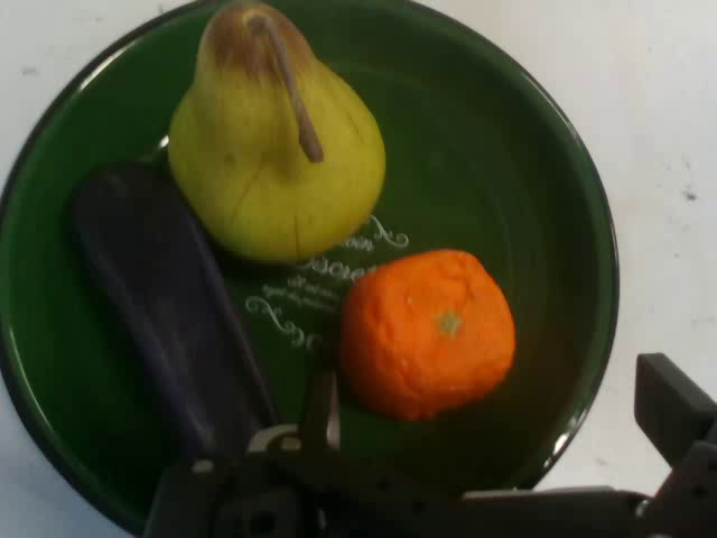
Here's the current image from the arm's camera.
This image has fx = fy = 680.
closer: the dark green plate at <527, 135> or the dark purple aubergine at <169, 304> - the dark purple aubergine
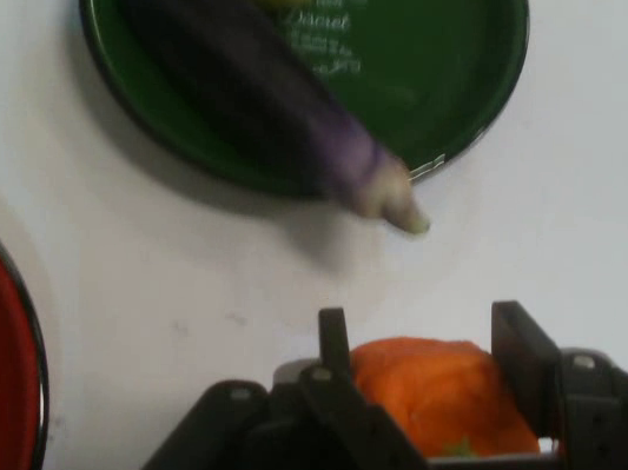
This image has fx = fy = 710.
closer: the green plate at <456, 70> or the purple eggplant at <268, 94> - the purple eggplant
